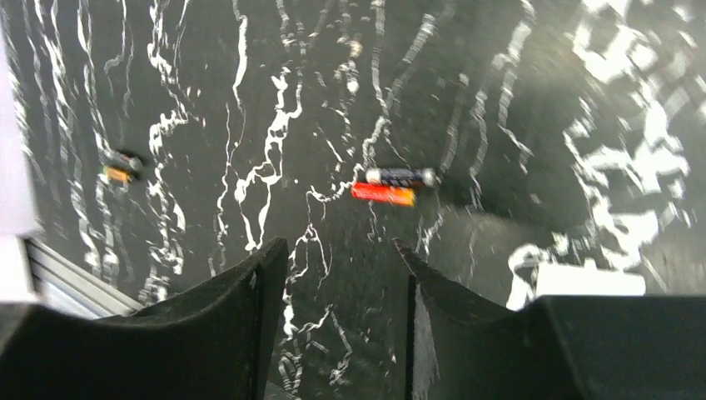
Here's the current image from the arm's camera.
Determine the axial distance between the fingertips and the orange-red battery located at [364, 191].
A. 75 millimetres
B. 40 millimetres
A

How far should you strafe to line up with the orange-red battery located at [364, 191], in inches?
right 0.6 inches

